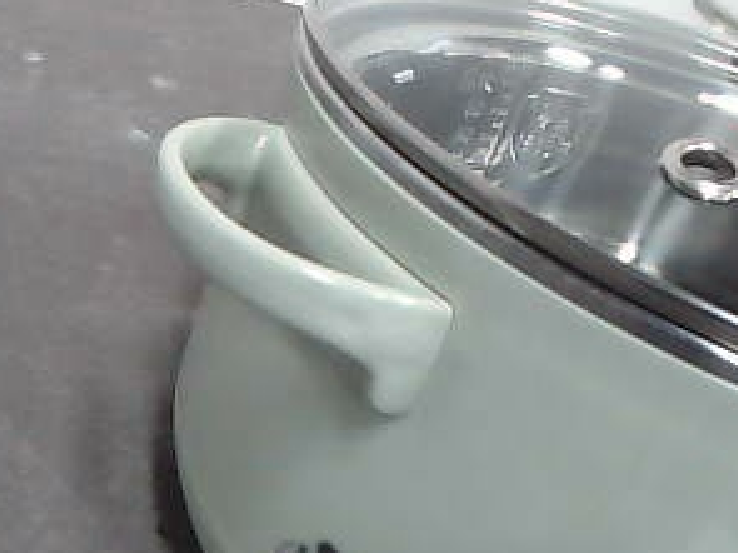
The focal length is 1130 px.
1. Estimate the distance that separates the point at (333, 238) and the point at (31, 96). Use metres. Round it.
0.33 m
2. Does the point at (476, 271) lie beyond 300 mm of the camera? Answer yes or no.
no
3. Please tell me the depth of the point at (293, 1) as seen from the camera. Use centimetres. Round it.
77 cm
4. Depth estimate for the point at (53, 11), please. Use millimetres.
615 mm
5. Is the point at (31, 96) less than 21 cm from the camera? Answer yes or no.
no
